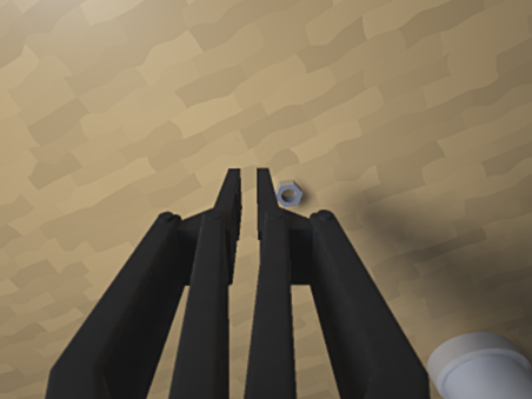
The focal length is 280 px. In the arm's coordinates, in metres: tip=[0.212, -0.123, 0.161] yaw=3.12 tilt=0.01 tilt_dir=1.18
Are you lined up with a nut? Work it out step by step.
Nut: pixel (288, 199)
Where the gripper would land: (252, 138)
Gap right in the picture ≈ 0.029 m
Gap up in the picture ≈ -0.050 m
Picture right, in the arm's axes = (cos(yaw), sin(yaw)) = (cos(3.12), sin(3.12)) = (-1.000, 0.022)
Picture up, in the arm's axes = (-sin(yaw), cos(yaw)) = (-0.022, -1.000)
Move = gap right * picture right + gap up * picture up = 0.029 * (-1.000, 0.022) + (-0.050) * (-0.022, -1.000) = (-0.028, 0.051) m
New position = tip + move = (0.212, -0.123) + (-0.028, 0.051) = (0.184, -0.072) m
Length of the move = sqrt((-0.028)^2 + 0.051^2) = 0.058 m
Lined up (within 0.02 m)? 0.058 >= 0.02, so no
